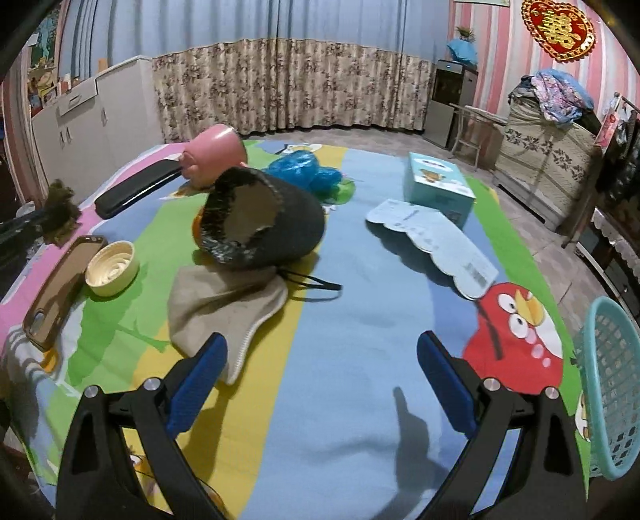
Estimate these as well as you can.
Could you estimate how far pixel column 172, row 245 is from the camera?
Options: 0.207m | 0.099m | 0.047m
0.207m
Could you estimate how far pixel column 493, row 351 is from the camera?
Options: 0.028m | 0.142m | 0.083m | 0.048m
0.142m
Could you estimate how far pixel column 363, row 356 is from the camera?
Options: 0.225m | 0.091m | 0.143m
0.143m
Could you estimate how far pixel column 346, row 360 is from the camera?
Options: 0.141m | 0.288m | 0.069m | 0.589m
0.141m
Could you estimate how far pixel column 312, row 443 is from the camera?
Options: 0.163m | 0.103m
0.103m
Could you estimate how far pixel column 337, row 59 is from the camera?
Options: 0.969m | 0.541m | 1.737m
1.737m
